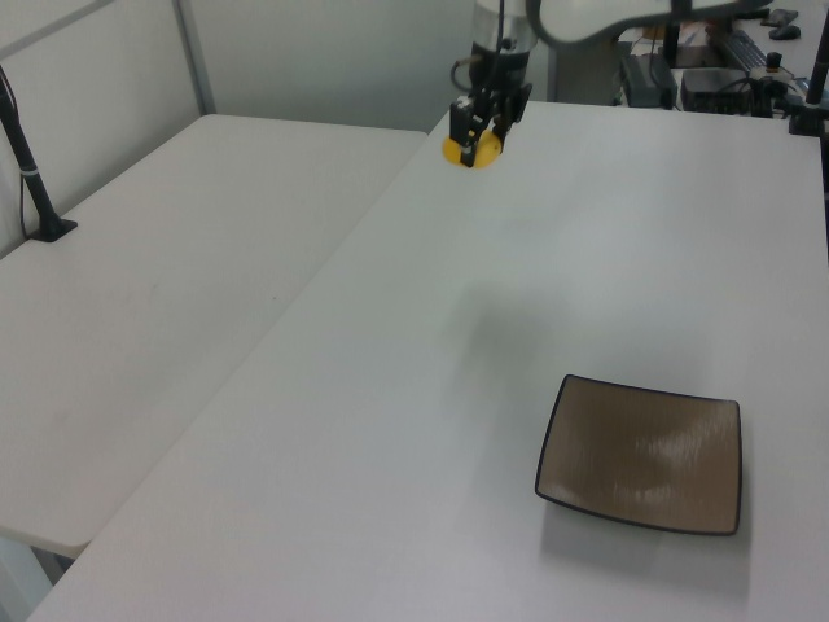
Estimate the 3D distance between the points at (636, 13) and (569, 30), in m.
0.071
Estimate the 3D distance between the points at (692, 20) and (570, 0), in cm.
12.9
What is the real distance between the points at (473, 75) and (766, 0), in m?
0.363
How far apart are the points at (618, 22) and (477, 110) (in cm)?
25.6
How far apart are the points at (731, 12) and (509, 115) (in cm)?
34.6
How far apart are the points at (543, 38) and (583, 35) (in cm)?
4.9
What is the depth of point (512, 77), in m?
1.018
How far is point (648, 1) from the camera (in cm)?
82.3
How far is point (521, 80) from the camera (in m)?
1.036
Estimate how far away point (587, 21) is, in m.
0.841
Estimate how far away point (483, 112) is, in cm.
106.3
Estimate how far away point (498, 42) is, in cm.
97.8
